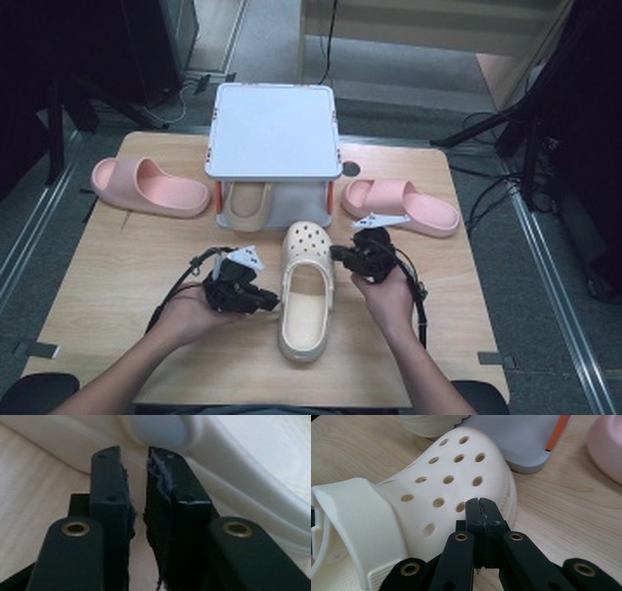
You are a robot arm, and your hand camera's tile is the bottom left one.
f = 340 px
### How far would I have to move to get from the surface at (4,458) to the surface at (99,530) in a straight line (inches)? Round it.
3

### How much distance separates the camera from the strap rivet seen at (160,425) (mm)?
90

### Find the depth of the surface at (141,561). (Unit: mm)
142

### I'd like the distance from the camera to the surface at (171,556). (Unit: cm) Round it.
8

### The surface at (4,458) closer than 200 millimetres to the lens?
yes

